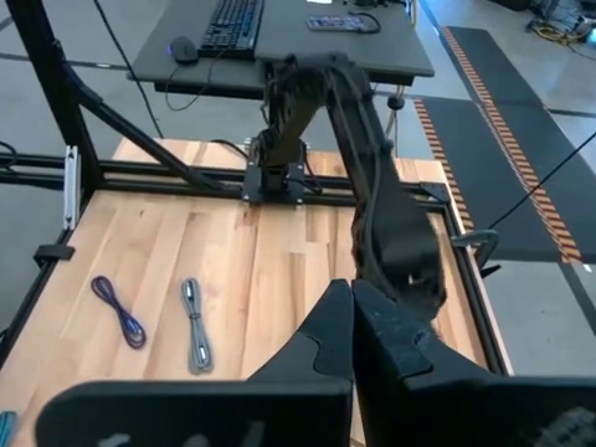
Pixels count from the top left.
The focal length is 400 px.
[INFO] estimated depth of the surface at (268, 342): 63.6 cm
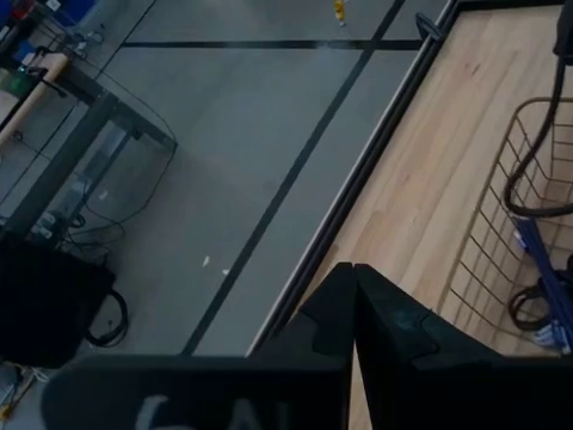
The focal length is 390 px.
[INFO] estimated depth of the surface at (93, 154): 300.5 cm
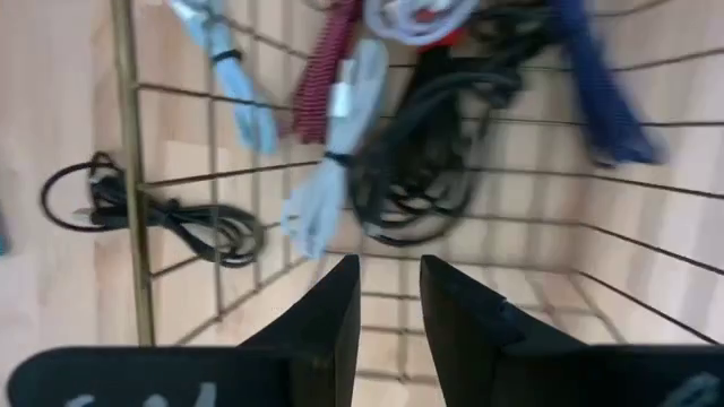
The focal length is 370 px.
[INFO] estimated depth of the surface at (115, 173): 23.7 cm
